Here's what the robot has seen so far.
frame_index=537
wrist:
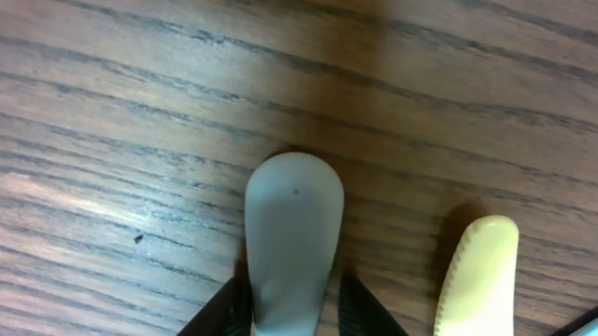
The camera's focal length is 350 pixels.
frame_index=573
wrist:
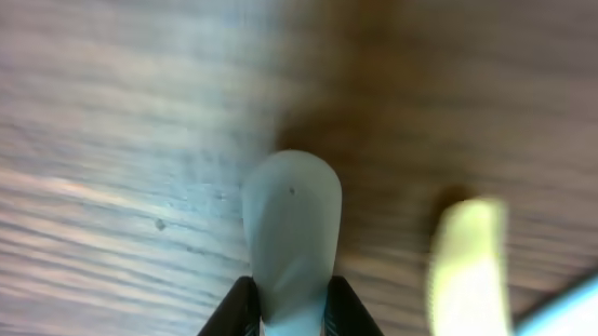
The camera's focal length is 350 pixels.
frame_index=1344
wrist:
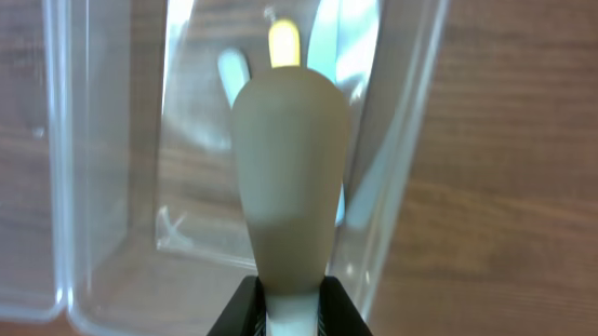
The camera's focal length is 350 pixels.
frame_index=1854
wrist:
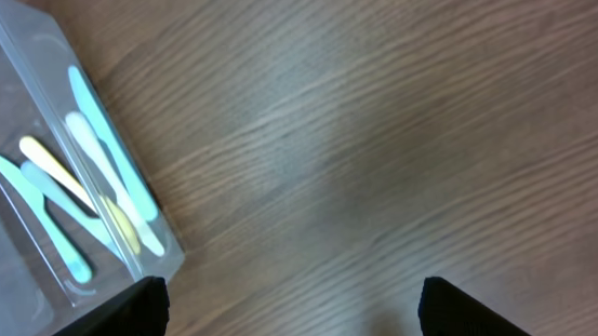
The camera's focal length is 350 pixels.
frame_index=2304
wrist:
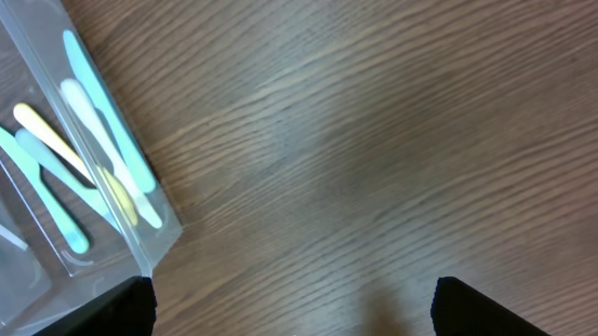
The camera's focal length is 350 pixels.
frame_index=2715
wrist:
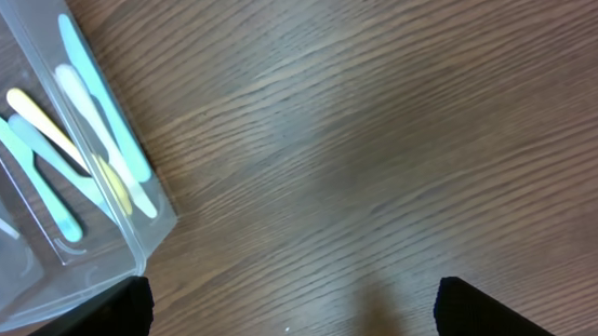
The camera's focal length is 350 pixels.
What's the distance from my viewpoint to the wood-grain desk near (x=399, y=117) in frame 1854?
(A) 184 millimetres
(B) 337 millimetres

(B)

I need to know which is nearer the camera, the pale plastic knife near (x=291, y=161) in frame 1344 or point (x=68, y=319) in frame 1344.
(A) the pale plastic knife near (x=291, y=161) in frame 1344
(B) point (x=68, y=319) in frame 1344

(A)

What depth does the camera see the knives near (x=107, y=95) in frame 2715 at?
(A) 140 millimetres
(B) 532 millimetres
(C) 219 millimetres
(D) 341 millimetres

(D)

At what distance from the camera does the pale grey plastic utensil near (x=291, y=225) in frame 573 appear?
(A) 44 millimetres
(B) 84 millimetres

(B)

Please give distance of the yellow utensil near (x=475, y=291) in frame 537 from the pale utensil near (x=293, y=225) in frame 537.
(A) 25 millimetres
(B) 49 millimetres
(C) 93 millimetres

(B)

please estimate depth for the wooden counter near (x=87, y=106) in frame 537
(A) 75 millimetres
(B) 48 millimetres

(A)

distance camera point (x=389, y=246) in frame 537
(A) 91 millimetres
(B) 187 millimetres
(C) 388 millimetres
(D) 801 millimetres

(A)

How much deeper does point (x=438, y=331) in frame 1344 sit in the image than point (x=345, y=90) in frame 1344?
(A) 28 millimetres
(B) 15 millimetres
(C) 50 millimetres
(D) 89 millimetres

(C)

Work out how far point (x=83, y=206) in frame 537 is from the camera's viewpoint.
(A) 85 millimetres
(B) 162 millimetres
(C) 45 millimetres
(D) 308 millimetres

(A)

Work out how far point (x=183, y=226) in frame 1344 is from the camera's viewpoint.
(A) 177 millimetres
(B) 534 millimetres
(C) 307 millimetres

(C)

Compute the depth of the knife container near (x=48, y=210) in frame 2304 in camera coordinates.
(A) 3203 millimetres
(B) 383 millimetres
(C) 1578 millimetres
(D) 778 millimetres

(B)

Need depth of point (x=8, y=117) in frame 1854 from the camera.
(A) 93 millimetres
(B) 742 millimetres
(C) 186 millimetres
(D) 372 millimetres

(D)

